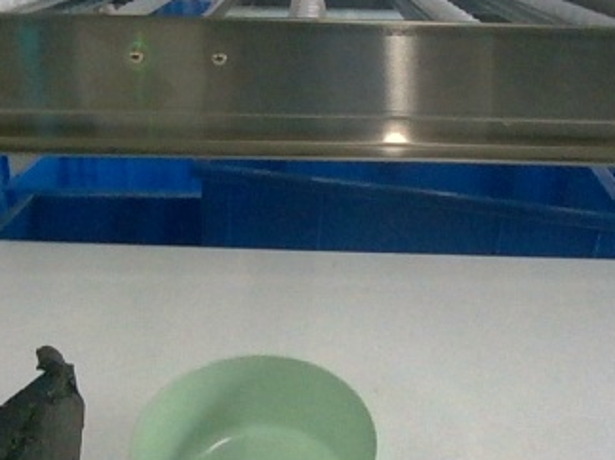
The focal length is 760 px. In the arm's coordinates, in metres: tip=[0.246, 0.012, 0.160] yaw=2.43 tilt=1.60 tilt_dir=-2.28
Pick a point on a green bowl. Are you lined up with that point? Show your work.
Green bowl: at (256, 459)
Going straight down, the gripper lands: below the picture
Gap right in the picture ≈ -0.050 m
Gap up in the picture ≈ 0.221 m
Picture right, in the arm's axes = (cos(yaw), sin(yaw)) = (cos(2.43), sin(2.43)) = (-0.757, 0.653)
Picture up, in the arm's axes = (-sin(yaw), cos(yaw)) = (-0.653, -0.757)
Move = gap right × picture right + gap up × picture up = -0.050 × (-0.757, 0.653) + 0.221 × (-0.653, -0.757) = (-0.106, -0.200) m
Goal = tip + move = (0.246, 0.012) + (-0.106, -0.200) = (0.140, -0.188) m
Length of the move = √((-0.106)² + (-0.200)²) = 0.226 m
Lined up (within 0.02 m)? 0.226 ≥ 0.02, so no
